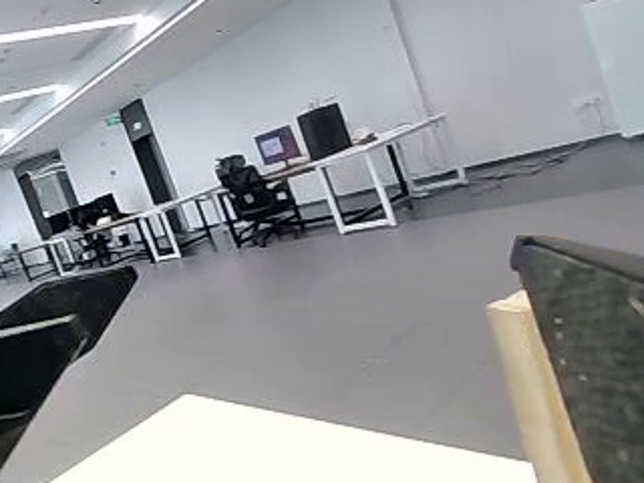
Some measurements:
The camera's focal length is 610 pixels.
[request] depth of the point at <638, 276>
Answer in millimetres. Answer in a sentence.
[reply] Relative to the camera, the point at <638, 276> sits at a depth of 74 millimetres.
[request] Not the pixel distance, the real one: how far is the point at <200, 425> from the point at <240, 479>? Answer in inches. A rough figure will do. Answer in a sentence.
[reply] The vector from the point at <200, 425> to the point at <240, 479> has a length of 7 inches.
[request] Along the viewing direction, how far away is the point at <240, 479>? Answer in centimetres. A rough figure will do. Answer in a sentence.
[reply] Measured from the camera, the point at <240, 479> is 62 centimetres away.
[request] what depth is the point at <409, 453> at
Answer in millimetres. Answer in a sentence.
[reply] The distance from the camera to the point at <409, 453> is 580 millimetres.
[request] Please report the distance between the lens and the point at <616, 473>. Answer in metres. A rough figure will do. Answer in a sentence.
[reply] In this image, the depth of the point at <616, 473> is roughly 0.08 metres.
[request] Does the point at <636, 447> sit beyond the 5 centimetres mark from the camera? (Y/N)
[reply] Y
